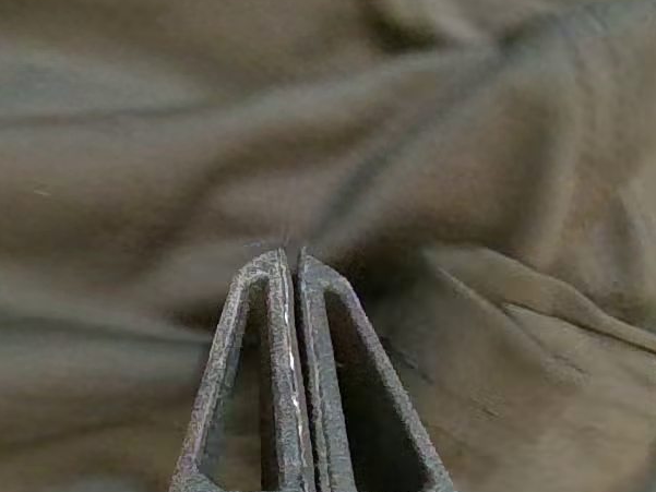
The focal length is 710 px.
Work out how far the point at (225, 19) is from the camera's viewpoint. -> About 14.8 cm.
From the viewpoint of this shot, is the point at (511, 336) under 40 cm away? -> yep
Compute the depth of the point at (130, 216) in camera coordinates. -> About 13.6 cm.
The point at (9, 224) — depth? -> Depth: 12.9 cm.
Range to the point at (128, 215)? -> It's 13.5 cm away.
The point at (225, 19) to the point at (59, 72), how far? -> That's roughly 3.6 cm.
